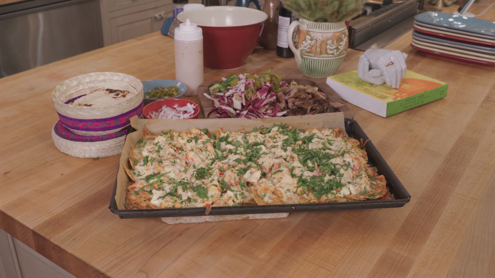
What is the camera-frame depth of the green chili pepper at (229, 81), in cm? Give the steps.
Edges: (222, 84), (237, 77)
Actual size across the view: about 5.9 cm
Apparent size = sqrt((237 - 222)^2 + (84 - 77)^2) = 17 px
Focal length: about 410 px
Distance from the camera = focal length * actual size / apparent size = 410 * 5.9 / 17 = 142.3 cm
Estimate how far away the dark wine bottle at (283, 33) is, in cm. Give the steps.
Edges: (281, 2), (281, 57)
Actual size across the view: about 25.2 cm
Apparent size = 57 - 2 = 55 px
Distance from the camera = focal length * actual size / apparent size = 410 * 25.2 / 55 = 187.9 cm
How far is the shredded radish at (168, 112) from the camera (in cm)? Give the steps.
Edges: (147, 115), (194, 110)
Actual size across the view: about 15.1 cm
Apparent size = sqrt((194 - 147)^2 + (115 - 110)^2) = 47 px
Distance from the camera = focal length * actual size / apparent size = 410 * 15.1 / 47 = 131.7 cm
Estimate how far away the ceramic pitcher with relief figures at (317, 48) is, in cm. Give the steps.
Edges: (288, 44), (348, 44)
Actual size across the view: about 23.8 cm
Apparent size = 348 - 288 = 60 px
Distance from the camera = focal length * actual size / apparent size = 410 * 23.8 / 60 = 162.6 cm
